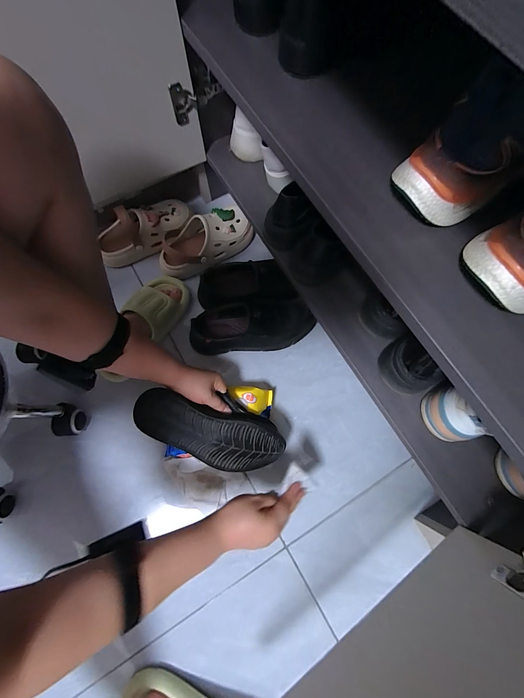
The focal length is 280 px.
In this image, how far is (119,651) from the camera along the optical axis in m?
0.478

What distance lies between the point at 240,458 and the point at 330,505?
0.213 m

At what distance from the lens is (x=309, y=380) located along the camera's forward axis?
61.0 cm

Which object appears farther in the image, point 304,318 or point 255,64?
point 304,318

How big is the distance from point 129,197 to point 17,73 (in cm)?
38.1

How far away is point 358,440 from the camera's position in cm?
57.6

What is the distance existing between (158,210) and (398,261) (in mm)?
556

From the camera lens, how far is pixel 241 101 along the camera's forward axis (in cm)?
35.8

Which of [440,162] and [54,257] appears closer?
[440,162]

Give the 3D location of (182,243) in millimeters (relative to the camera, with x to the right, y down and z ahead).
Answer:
(-185, -245, 657)

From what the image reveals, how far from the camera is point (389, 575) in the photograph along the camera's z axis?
509 mm

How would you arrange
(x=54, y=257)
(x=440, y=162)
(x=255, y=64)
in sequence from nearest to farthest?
(x=440, y=162)
(x=54, y=257)
(x=255, y=64)

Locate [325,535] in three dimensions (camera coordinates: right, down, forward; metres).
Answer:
(0.120, 0.353, 0.534)

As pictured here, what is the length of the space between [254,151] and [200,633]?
885mm

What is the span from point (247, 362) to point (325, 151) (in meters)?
0.399

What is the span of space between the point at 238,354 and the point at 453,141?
469 mm

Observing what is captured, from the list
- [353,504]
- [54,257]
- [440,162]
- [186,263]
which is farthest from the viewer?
[186,263]

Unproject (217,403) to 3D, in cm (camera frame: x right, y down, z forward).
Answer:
(-7.9, 9.6, 49.5)

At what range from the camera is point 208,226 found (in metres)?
0.622

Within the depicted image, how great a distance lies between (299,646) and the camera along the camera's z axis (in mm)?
467

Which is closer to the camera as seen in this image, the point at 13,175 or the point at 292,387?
the point at 13,175

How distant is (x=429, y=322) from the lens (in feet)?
0.927

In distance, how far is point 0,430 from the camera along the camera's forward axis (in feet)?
1.450
